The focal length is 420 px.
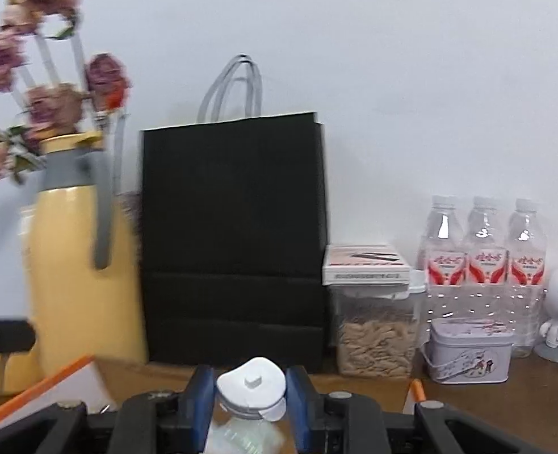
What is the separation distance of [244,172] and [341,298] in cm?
19.3

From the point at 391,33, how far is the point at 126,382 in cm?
56.5

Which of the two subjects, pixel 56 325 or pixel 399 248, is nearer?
pixel 56 325

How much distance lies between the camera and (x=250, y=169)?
1.696 ft

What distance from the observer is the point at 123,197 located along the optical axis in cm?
57.5

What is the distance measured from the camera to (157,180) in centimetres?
55.1

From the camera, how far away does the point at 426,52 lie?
0.542 m

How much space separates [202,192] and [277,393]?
435mm

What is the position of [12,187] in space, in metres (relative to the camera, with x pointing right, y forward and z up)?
(-0.508, 0.696, 0.089)

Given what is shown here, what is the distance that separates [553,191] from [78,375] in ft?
2.189

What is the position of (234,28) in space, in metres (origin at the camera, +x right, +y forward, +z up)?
(-0.064, 0.599, 0.308)

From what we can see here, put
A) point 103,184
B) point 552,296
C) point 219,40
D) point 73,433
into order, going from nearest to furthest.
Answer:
1. point 73,433
2. point 103,184
3. point 552,296
4. point 219,40

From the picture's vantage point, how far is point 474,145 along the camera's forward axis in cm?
55.7

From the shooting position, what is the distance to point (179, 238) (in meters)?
0.540

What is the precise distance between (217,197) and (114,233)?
137 millimetres

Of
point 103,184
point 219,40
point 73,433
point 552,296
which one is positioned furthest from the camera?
point 219,40

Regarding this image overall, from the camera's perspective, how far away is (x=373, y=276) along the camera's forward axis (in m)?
0.460

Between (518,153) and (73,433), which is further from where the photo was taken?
(518,153)

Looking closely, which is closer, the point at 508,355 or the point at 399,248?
the point at 508,355

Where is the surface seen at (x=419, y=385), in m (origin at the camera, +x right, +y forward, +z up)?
(0.119, 0.319, -0.128)

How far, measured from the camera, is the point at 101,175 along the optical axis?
1.346 ft

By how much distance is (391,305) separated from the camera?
487 millimetres

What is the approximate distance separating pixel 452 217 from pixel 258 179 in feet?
0.910
